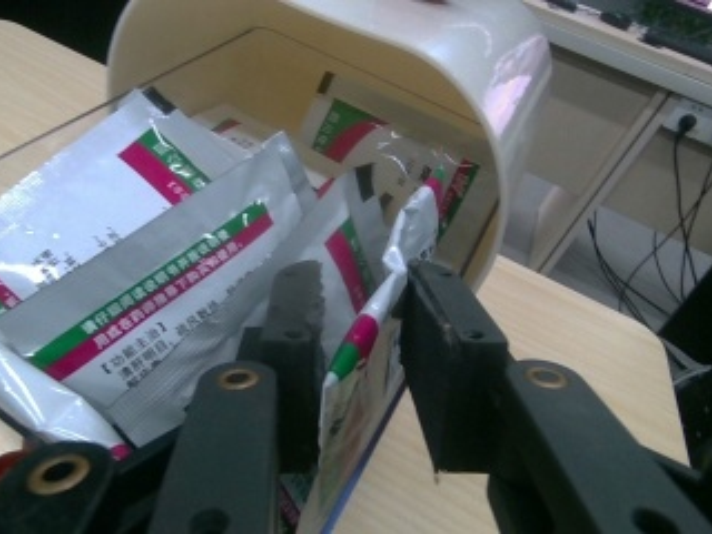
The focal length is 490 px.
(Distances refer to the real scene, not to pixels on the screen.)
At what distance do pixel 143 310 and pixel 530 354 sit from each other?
13.17 inches

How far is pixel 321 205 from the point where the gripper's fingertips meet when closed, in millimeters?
22

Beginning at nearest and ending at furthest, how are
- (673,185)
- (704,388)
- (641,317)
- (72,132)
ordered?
(72,132) → (704,388) → (673,185) → (641,317)

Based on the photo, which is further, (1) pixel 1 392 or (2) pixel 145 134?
(2) pixel 145 134

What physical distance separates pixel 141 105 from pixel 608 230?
2.25 m

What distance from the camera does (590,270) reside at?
181.6cm

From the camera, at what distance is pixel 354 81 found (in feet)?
0.64

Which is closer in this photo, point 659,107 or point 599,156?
point 659,107

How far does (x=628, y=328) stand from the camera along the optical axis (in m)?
0.45

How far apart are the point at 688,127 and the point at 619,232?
88.4 centimetres

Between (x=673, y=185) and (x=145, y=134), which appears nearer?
(x=145, y=134)

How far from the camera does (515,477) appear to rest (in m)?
0.07

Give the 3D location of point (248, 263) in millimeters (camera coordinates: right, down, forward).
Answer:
(-25, -1, 108)

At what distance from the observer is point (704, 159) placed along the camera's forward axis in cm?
131.9

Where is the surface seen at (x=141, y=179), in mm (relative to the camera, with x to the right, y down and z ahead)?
(-59, -24, 128)

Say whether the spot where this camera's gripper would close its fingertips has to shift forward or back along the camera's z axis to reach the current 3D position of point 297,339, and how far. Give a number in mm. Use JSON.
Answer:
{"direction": "back", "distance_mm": 40}

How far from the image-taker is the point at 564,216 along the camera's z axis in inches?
62.35

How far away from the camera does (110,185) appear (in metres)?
0.12

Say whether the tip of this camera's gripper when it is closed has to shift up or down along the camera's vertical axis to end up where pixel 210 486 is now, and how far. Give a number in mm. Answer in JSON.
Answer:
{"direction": "down", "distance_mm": 16}

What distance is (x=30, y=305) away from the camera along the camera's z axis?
81 millimetres

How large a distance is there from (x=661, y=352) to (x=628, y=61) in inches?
43.09

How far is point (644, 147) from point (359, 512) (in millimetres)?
1426

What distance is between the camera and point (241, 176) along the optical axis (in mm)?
109

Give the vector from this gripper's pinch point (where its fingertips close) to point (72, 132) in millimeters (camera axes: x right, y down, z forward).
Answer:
(-80, -45, 17)

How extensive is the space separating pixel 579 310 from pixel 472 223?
300 mm

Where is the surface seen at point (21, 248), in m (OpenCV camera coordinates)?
(-0.083, -0.005, 0.113)

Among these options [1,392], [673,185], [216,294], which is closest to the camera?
[1,392]
